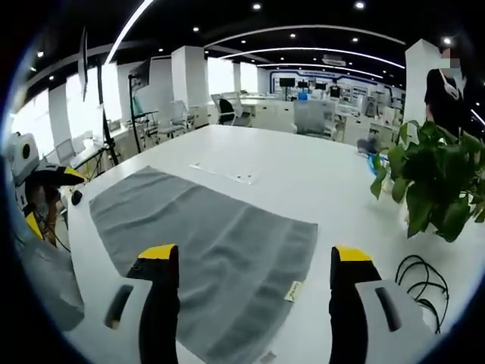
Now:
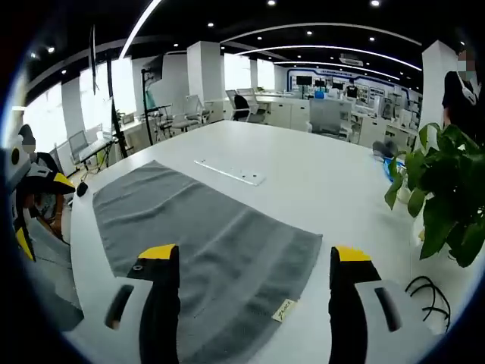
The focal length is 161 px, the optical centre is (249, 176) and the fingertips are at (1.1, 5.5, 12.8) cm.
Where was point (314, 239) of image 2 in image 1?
[311, 228]
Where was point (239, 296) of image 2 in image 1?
[252, 283]
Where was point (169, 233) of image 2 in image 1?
[176, 233]
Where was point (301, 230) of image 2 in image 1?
[297, 221]
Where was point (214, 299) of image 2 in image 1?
[229, 289]
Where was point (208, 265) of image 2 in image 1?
[220, 258]
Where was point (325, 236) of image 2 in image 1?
[320, 224]
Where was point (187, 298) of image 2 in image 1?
[203, 290]
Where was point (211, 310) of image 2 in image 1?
[228, 299]
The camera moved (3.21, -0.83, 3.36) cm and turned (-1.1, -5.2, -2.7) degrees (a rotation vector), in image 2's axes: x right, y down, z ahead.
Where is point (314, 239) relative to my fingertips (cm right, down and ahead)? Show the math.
Match in image 1: (311, 228)
Lens distortion: too large to triangulate
Estimated depth ≈ 27.7 cm
Right of the camera ≈ 12.6 cm
Down from the camera ≈ 12.4 cm
Offset = (right, down, depth) - fingertips = (12.6, 12.4, 27.7) - (1.1, 5.5, 12.8) = (11.5, 6.9, 14.9) cm
Is that point where the fingertips would close? no
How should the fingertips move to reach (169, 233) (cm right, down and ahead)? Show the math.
Match in image 1: (176, 233)
Lens distortion: too large to triangulate
Estimated depth ≈ 29.7 cm
Right of the camera ≈ -17.2 cm
Down from the camera ≈ 12.4 cm
Offset = (right, down, depth) - fingertips = (-17.2, 12.4, 29.7) - (1.1, 5.5, 12.8) = (-18.3, 6.9, 16.9) cm
Is that point where the fingertips would close? no
